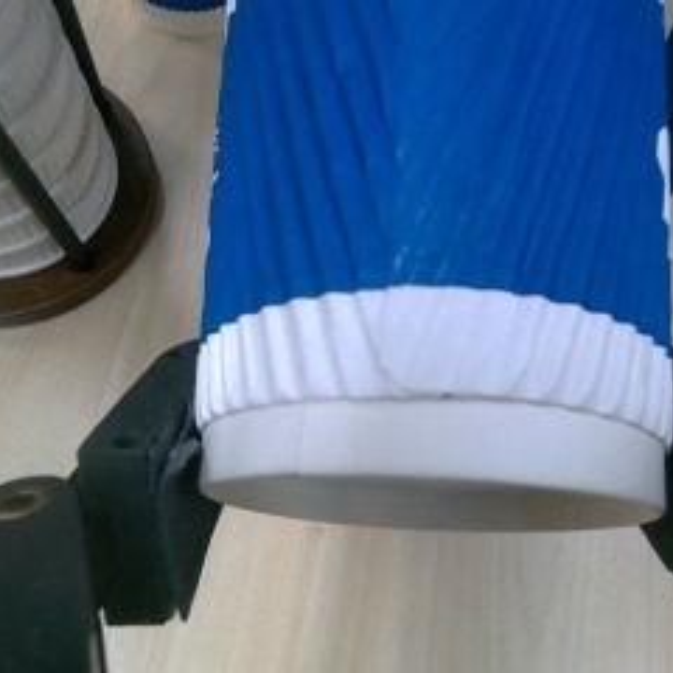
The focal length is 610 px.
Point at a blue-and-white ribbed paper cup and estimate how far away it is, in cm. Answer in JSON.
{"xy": [436, 365], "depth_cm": 5.6}
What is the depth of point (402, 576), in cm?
20.2
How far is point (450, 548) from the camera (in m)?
0.207
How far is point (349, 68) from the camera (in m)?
0.062
